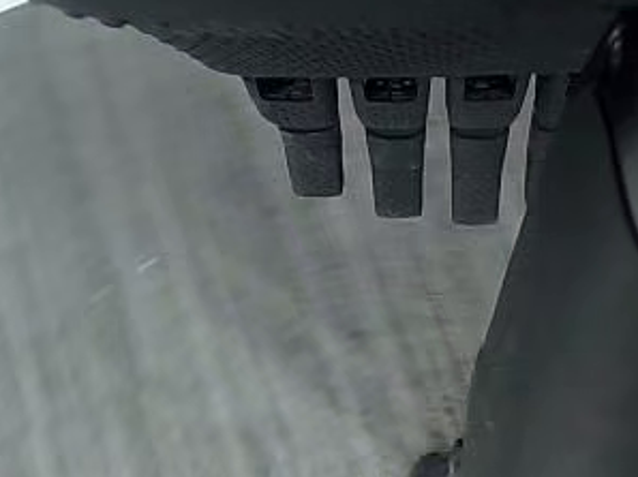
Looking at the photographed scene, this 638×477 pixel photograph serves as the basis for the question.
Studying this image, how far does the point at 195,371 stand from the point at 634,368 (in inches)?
20.43

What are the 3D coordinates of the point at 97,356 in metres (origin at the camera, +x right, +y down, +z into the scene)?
(-0.169, 0.091, 0.573)

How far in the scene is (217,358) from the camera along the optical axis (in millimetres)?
554

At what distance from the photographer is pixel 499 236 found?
516 mm

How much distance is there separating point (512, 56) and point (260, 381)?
0.49 meters

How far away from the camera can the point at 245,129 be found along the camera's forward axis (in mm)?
567

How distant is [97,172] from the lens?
23.21 inches

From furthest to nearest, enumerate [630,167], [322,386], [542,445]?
[322,386] → [542,445] → [630,167]

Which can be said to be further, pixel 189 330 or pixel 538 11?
pixel 189 330

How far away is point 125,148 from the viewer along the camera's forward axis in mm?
586

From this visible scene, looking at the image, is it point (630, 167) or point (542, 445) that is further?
point (542, 445)

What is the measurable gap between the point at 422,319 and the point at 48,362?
298 mm

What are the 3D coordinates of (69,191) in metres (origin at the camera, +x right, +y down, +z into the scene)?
(-0.201, -0.041, 0.591)

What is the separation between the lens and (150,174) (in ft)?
1.90

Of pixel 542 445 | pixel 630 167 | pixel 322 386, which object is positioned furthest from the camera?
pixel 322 386

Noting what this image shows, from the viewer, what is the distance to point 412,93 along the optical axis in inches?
4.45

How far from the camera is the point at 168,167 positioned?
577 mm

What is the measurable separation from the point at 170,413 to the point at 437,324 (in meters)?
0.22

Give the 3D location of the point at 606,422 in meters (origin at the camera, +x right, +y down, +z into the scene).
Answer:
(0.030, 0.020, 0.066)

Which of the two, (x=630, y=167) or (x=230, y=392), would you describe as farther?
(x=230, y=392)

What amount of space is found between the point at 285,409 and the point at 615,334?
0.50m

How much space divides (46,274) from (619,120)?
0.59 m

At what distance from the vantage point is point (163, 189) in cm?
57.7
